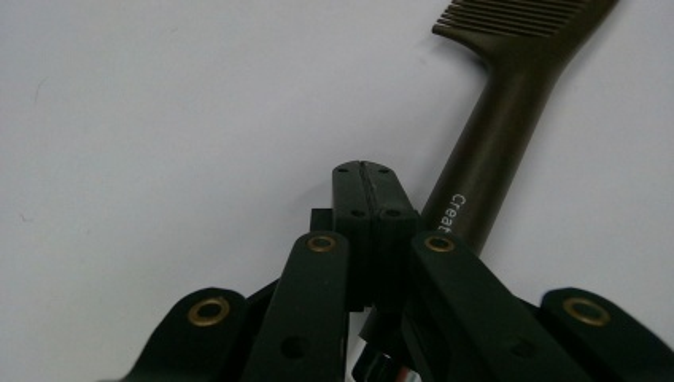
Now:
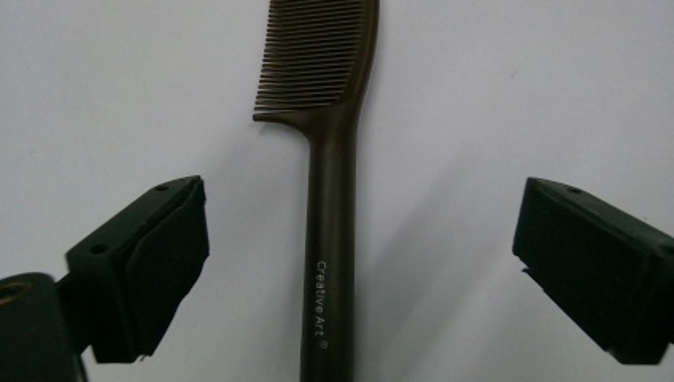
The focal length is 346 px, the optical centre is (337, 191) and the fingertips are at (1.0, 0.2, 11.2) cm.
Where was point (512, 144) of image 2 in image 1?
out of view
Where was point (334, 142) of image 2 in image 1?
[526, 75]
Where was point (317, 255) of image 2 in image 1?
[453, 188]
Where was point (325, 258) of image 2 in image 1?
[465, 193]
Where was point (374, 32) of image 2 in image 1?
out of view
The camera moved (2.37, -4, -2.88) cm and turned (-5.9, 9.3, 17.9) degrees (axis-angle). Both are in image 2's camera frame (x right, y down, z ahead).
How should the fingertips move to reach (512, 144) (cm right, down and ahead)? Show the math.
In image 1: out of view, so can't triangulate
Depth by eye ≈ 14.1 cm
Right of the camera = (x − centre x) × depth ÷ focal length = (512 − 337) × 14.1 ÷ 346 = 7.1 cm
Down from the camera = (y − centre y) × depth ÷ focal length = (144 − 191) × 14.1 ÷ 346 = -1.9 cm
Offset = (right, down, depth) − fingertips = (7.1, -1.9, 14.1) − (1.0, 0.2, 11.2) = (6.1, -2.1, 2.9) cm
Would closing now pinch that exact spot? no
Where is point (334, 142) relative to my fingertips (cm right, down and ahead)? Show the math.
In image 1: (526, 75)
Lens distortion: small
Without the rotation = (526, 75) rotated by (5.9, -9.3, -17.9) degrees = (418, -1)
Parallax in y = -1 − 142 = -143 px
Pixels from centre = -1 − 191 = -192 px
Depth = (focal length × move down − pixels from centre × move ahead) ÷ parallax = (346 × (-4) − (-192) × (-2.88)) ÷ (-143) = (-1384 − 552.96) ÷ (-143) = -1936.96 ÷ (-143) = 13.5 cm
Right of the camera = (x − centre x) × depth ÷ focal length = (334 − 337) × 13.5 ÷ 346 = -0.1 cm
Down from the camera = (y − centre y) × depth ÷ focal length = (142 − 191) × 13.5 ÷ 346 = -1.9 cm
Offset = (right, down, depth) − fingertips = (-0.1, -1.9, 13.5) − (1.0, 0.2, 11.2) = (-1.1, -2.1, 2.3) cm
Would closing now pinch that exact spot? no
